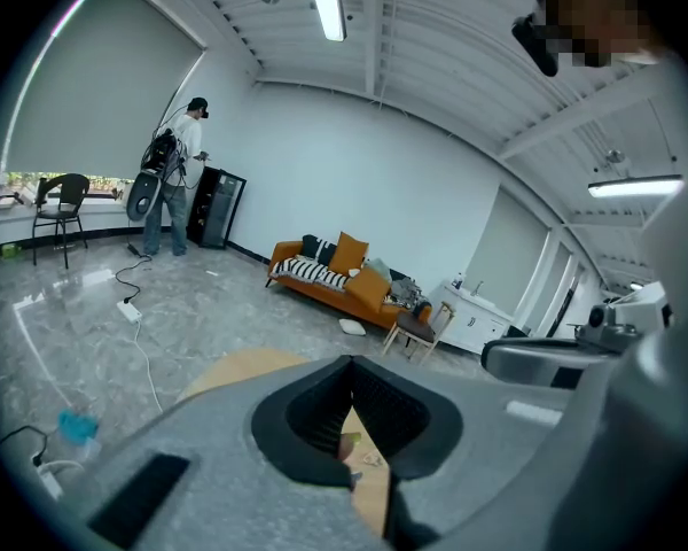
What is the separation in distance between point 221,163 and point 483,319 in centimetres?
422.8

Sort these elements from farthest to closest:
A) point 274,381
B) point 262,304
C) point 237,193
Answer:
point 237,193
point 262,304
point 274,381

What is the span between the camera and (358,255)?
2050 millimetres

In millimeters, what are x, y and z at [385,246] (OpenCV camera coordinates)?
(533, -373, 2145)

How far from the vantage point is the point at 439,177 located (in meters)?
1.872

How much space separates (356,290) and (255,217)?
1.776 m

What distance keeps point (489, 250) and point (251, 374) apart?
9.584ft

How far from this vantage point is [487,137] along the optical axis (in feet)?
4.866

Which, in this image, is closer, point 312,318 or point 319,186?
point 312,318

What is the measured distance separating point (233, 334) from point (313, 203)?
1.736m

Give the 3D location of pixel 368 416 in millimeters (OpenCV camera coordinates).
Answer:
(13, 79, 82)

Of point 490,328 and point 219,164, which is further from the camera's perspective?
point 219,164

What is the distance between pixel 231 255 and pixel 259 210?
0.734m

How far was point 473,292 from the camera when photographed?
212.8 cm

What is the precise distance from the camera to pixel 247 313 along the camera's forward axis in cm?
129.7

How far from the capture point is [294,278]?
65.06 inches

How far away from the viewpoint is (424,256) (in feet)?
6.959

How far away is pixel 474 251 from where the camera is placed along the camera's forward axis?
2034 mm

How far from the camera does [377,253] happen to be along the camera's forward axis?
2175mm

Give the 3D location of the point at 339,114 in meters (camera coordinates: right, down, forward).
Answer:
(-0.069, -2.158, 1.794)

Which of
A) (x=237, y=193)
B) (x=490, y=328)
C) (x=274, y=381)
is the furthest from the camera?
(x=237, y=193)

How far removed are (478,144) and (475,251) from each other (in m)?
1.500

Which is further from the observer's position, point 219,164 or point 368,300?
point 219,164
